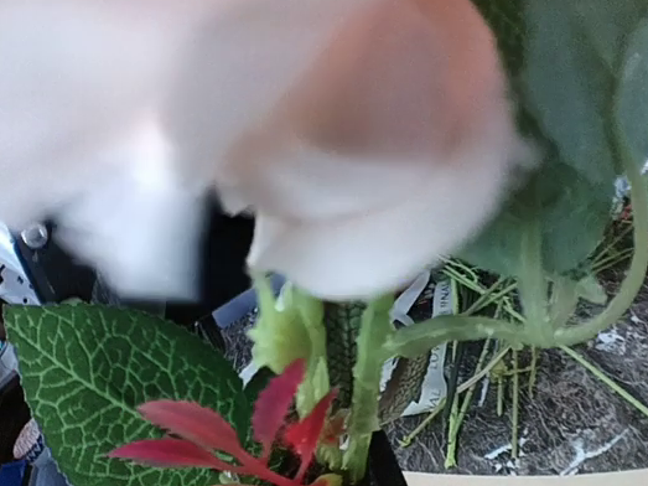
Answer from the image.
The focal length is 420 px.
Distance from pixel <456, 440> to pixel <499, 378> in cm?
Approx. 7 cm.
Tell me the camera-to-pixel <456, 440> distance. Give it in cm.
Approx. 36 cm.
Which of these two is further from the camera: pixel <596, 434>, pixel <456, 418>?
Pixel <456, 418>.
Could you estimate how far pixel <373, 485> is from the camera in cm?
Approx. 7 cm.
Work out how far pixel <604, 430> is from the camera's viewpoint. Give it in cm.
Approx. 28 cm.
